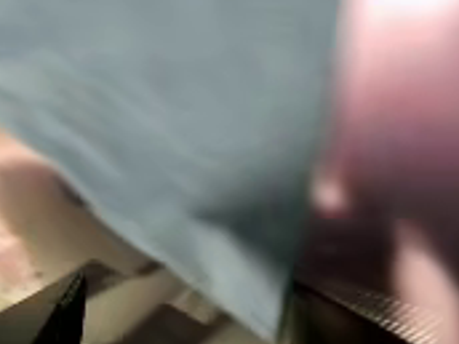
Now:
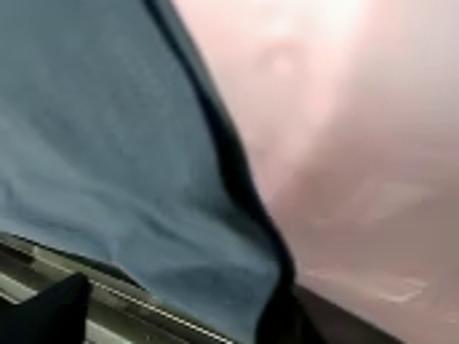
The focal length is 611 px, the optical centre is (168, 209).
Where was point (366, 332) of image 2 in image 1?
on the gripper
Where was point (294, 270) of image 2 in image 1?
moved
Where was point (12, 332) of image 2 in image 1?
on the gripper
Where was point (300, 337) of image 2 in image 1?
on the gripper
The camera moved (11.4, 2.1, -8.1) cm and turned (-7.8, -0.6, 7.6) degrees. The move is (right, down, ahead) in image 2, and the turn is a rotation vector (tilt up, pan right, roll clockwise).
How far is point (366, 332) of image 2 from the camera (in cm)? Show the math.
Same point in image 1: it moves with the camera, so can't triangulate
Depth by eye ≈ 12.8 cm
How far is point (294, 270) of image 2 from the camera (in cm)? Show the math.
Same point in image 1: it moved, so can't triangulate
Depth by eye ≈ 16.9 cm
